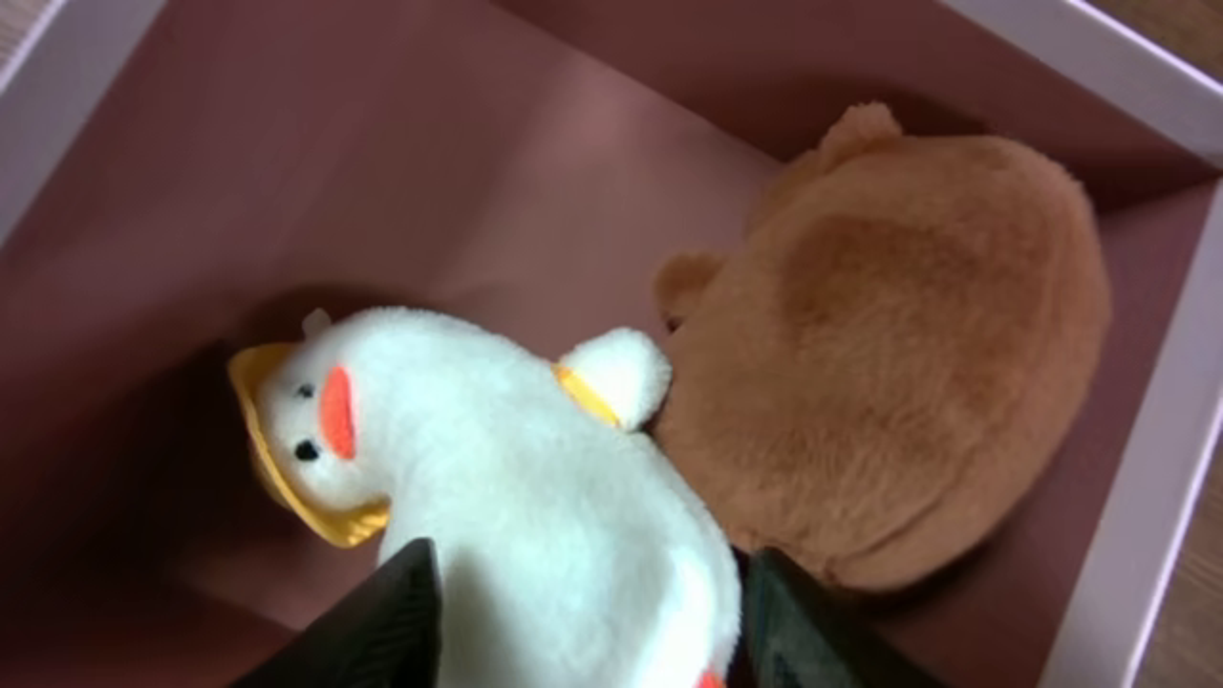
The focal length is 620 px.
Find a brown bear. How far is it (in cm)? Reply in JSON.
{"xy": [918, 344], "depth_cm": 11.2}
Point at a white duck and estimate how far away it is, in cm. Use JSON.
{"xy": [516, 476], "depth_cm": 11.7}
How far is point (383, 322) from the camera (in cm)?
14.6
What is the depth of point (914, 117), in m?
0.14
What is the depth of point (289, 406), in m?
0.14
